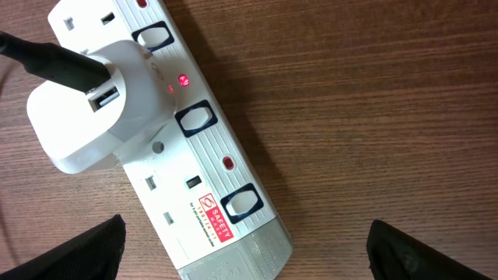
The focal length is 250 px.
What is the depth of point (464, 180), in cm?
14.2
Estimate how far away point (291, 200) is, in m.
0.157
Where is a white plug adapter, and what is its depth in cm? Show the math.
Location: (94, 127)
Edge pixels: (42, 146), (162, 73)
Size in pixels = sqrt((162 - 42)^2 + (146 - 73)^2) = 140 px
Physical size ≈ 6.8 cm
Depth = focal length * physical size / size in pixels = 250 * 6.8 / 140 = 12.1 cm
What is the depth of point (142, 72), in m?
0.112
